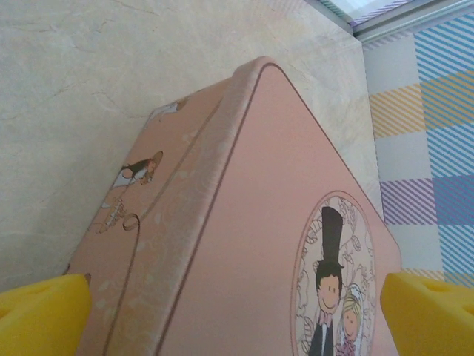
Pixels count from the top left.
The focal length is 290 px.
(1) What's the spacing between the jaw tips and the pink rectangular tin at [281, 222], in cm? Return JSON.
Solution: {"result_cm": 4.0}
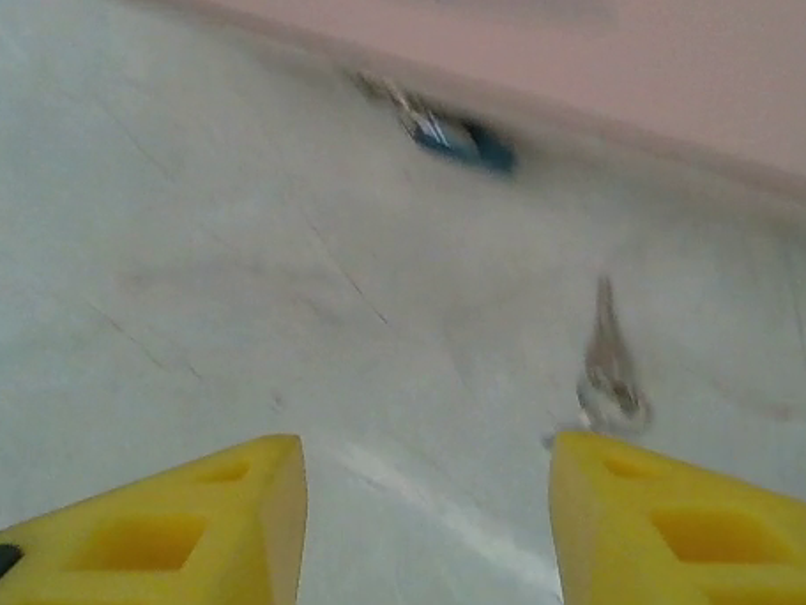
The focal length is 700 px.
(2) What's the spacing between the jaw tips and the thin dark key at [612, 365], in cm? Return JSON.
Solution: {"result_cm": 11.6}
